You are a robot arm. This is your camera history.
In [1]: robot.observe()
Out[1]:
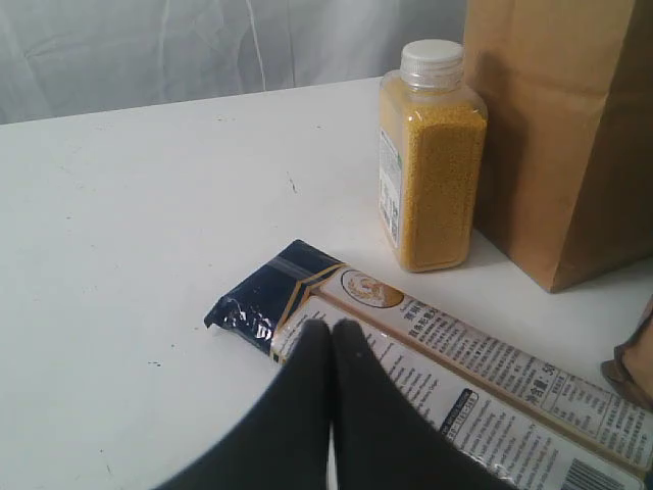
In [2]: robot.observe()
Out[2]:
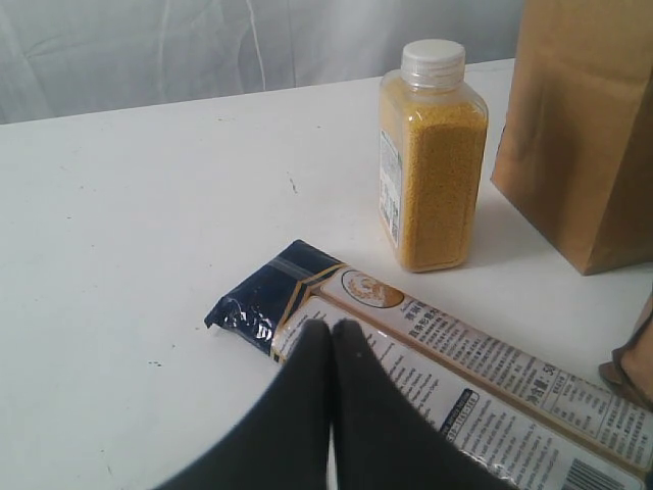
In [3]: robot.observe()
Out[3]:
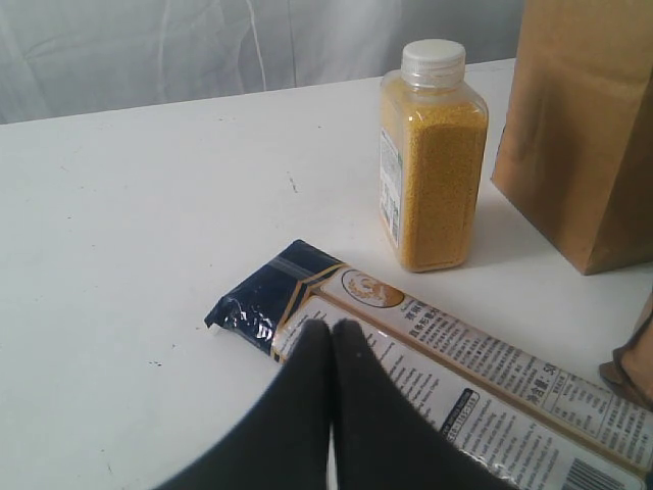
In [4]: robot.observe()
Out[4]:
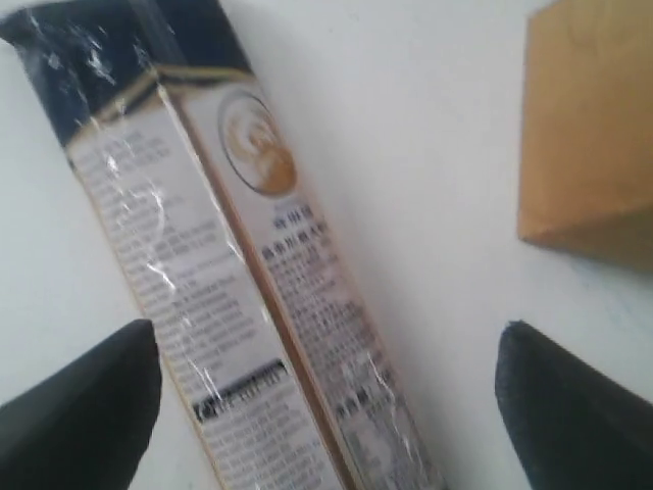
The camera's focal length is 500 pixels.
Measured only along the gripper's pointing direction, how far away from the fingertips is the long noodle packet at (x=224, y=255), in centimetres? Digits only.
8.4
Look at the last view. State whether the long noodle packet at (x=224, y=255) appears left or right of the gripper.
left
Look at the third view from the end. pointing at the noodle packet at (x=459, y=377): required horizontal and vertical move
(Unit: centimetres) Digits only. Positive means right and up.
[+7.0, -9.9]
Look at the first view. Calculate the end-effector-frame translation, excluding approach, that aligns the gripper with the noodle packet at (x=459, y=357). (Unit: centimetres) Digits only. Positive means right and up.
[+7.3, -9.6]
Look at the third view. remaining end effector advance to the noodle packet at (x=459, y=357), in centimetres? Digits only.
12.8
